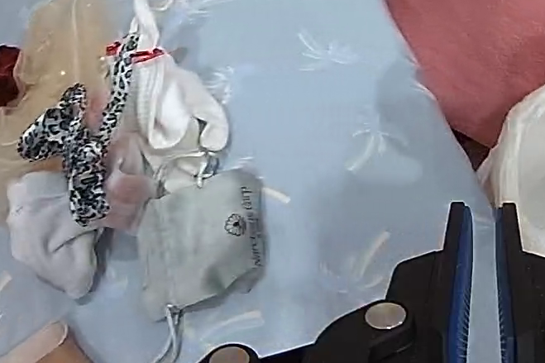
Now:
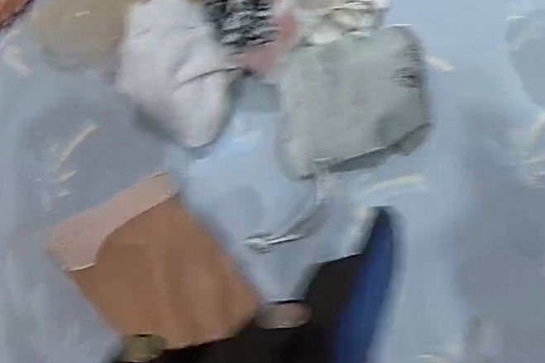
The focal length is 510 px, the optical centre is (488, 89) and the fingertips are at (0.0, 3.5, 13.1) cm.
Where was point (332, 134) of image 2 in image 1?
[178, 282]
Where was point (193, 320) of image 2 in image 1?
out of view
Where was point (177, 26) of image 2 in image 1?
[44, 199]
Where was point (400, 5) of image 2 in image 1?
[246, 137]
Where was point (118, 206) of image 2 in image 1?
[30, 349]
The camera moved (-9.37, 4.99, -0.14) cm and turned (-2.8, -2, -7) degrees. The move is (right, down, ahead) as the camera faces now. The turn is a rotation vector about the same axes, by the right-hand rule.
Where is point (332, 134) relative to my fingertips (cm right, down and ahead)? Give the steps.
Match in image 1: (178, 282)
Lens distortion: too large to triangulate
Depth by eye ≈ 23.5 cm
Right of the camera ≈ -7.4 cm
Down from the camera ≈ 2.2 cm
From the fingertips = (right, down, depth) − fingertips = (-7.4, 2.2, 23.5) − (0.0, 3.5, 13.1) = (-7.4, -1.3, 10.4) cm
Between the fingers? no
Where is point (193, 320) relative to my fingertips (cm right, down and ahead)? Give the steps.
Match in image 1: out of view, so can't triangulate
Depth by eye ≈ 16.7 cm
Right of the camera ≈ -12.0 cm
Down from the camera ≈ 9.5 cm
From the fingertips = (right, down, depth) − fingertips = (-12.0, 9.5, 16.7) − (0.0, 3.5, 13.1) = (-12.0, 6.0, 3.6) cm
Between the fingers? no
